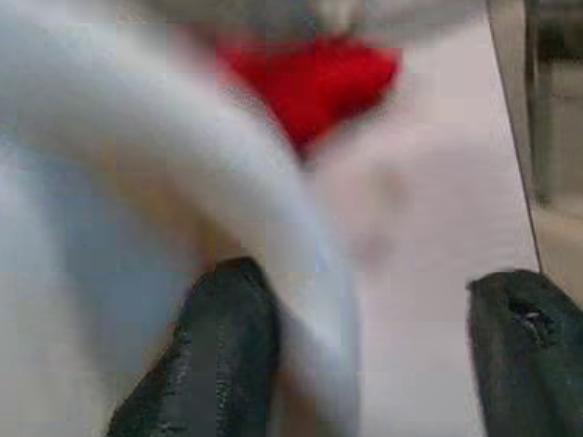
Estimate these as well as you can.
1. Estimate how far from the lens the point at (436, 66) is. Reply in plain English.
The point at (436, 66) sits about 41.2 cm away.
2. Tell me the distance from the viewpoint to the point at (538, 344). Reply in plain English.
6.9 cm.
3. I need the depth offset of the point at (468, 195) relative to the point at (162, 422), please. Reply in plain English.
Looks like 24.7 cm.
4. Find the distance between the point at (325, 167) and the point at (538, 344). Reply in plain English.
I'd say 29.3 cm.
5. For this image, determine the depth of the point at (325, 167). Reply in plain English.
Somewhere near 35.8 cm.
6. what depth is the point at (160, 403) at
Reply in plain English.
It's about 6.4 cm away.
7. Tell me the distance from the viewpoint to the point at (412, 248). Reply in plain English.
Estimated at 29.2 cm.
